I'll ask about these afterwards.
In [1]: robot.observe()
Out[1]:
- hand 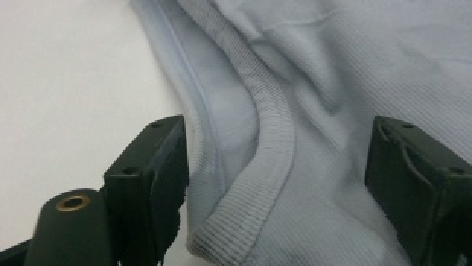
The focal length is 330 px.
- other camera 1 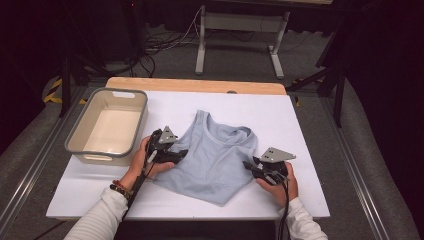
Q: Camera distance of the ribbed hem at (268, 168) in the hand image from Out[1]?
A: Approximately 0.121m.
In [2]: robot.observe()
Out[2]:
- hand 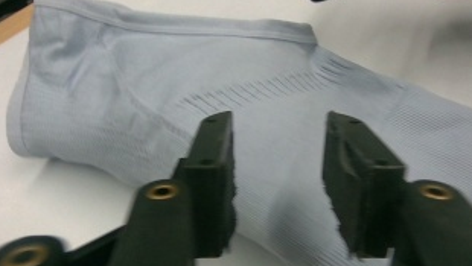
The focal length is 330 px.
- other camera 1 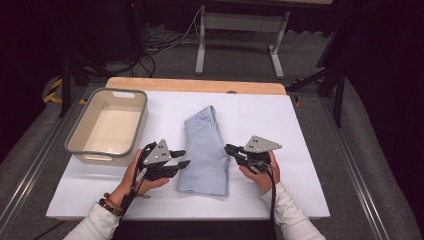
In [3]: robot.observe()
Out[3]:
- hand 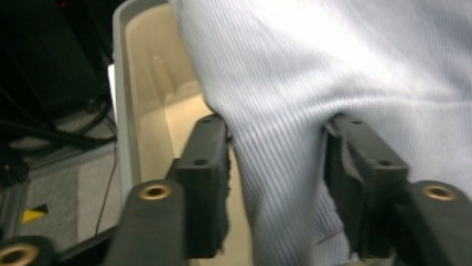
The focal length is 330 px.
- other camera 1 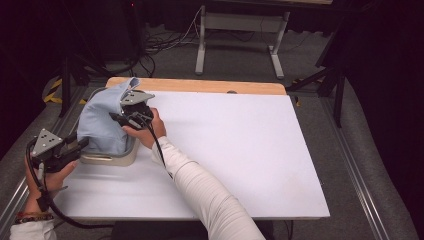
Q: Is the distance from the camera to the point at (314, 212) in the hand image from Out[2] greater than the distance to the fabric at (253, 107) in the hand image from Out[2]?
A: no
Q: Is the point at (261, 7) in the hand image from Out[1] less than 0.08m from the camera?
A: no
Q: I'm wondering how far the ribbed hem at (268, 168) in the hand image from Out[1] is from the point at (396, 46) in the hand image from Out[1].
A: About 0.095m, straight-line.
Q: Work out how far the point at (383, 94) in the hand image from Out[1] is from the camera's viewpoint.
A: I'd estimate 0.136m.
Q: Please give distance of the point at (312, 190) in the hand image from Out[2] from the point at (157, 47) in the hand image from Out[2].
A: approx 0.153m
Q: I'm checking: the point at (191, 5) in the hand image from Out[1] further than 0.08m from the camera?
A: yes
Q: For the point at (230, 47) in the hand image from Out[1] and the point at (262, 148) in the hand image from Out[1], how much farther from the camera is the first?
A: Depth difference is 0.038m.
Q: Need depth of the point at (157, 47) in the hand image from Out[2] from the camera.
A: I'd say 0.241m.
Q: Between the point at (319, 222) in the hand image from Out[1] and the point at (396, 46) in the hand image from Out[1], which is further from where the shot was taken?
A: Looks like the point at (396, 46) in the hand image from Out[1].
